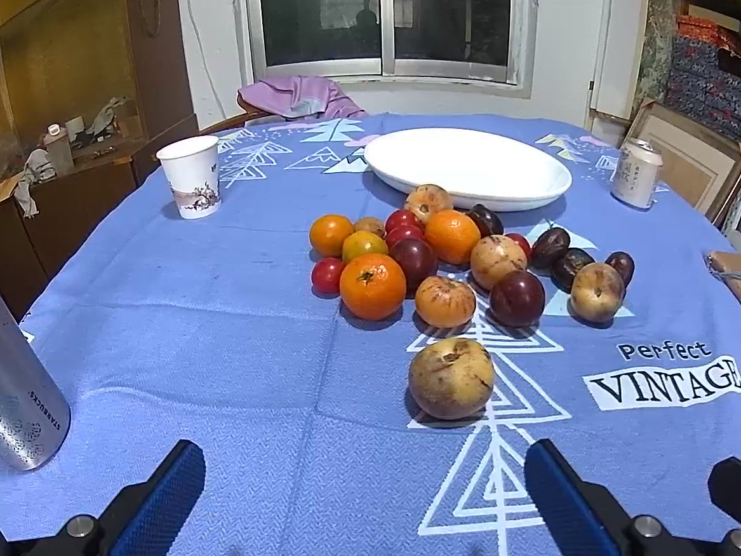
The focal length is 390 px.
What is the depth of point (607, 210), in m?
0.417
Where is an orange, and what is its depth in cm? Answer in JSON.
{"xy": [374, 279], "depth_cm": 25.3}
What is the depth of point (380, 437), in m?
0.205
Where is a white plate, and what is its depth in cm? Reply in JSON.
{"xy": [501, 173], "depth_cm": 46.5}
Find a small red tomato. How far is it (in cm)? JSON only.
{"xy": [325, 276], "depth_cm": 28.7}
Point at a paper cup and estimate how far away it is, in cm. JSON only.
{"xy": [187, 161], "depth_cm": 35.9}
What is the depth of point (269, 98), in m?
1.103
